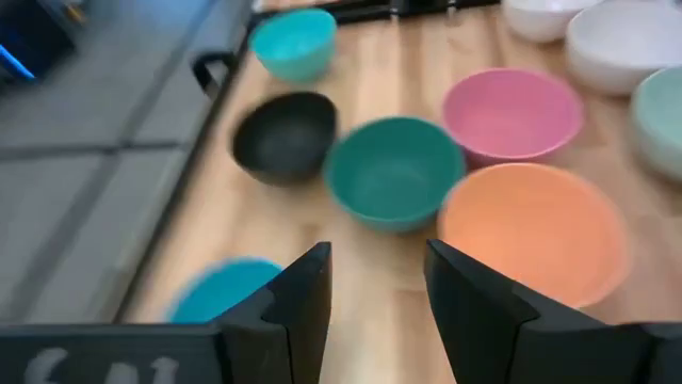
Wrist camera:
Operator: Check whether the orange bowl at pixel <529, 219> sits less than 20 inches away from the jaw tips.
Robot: yep
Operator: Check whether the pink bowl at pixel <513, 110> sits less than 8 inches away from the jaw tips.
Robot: nope
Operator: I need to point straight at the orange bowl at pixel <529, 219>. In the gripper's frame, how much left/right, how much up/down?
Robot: 7.4 inches to the right, 3.8 inches down
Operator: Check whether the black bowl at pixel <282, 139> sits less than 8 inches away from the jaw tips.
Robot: nope
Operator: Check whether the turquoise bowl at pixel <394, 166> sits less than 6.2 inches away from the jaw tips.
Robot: nope
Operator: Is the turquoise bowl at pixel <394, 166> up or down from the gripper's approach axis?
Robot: down
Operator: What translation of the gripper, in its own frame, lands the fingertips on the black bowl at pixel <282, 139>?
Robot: 4.0 inches to the left, 1.6 inches down, 16.2 inches forward
